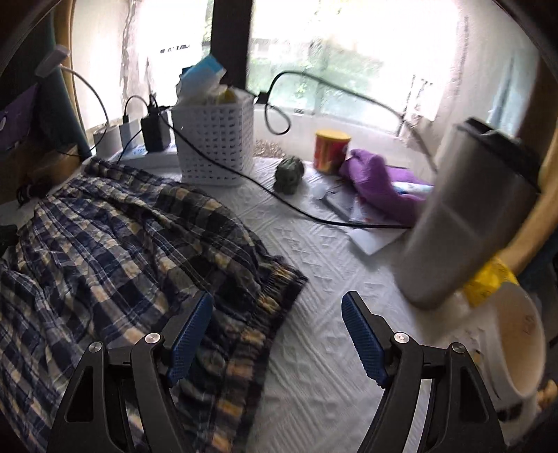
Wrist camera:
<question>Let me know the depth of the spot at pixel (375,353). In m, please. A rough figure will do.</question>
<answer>0.07 meters</answer>
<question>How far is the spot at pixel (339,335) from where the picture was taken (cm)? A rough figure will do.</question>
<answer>14 centimeters</answer>
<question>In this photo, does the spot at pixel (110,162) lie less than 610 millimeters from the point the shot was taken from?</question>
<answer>yep</answer>
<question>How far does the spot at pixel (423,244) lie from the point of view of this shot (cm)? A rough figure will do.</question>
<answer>14 centimeters</answer>
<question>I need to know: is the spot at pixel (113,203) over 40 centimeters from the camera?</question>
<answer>nope</answer>
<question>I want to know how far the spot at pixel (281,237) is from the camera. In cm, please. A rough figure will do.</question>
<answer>21 centimeters</answer>
